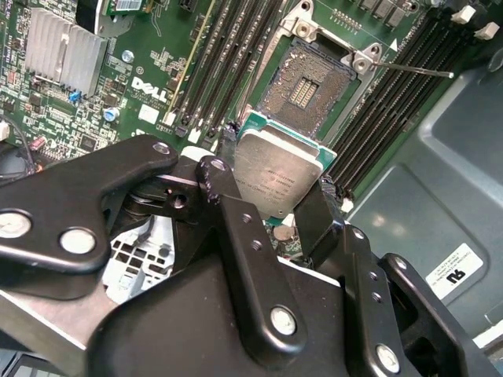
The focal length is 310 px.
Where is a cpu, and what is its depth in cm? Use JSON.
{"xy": [277, 177], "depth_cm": 14.7}
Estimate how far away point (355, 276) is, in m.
0.093
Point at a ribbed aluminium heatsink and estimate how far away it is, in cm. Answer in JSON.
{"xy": [63, 51], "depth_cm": 20.5}
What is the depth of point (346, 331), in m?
0.078
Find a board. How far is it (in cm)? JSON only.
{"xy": [118, 102], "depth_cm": 23.0}
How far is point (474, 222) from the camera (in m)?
0.164
